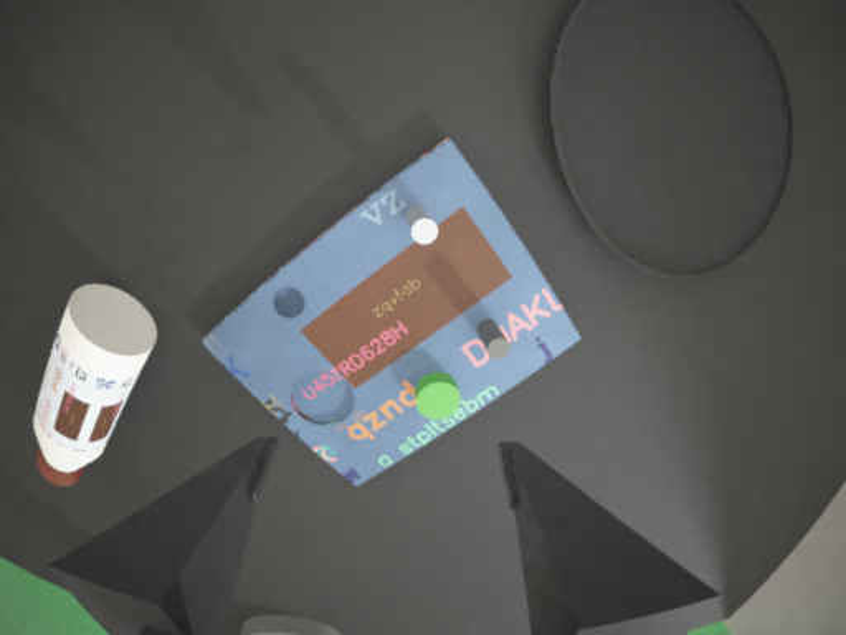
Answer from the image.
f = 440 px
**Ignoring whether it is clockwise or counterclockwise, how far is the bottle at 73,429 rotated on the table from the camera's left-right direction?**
48 deg

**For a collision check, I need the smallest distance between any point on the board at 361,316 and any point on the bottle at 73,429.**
2 cm

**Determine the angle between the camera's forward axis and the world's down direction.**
23 deg

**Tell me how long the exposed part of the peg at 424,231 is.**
3 cm

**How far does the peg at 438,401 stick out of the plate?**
1 cm

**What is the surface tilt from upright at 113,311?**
0 deg

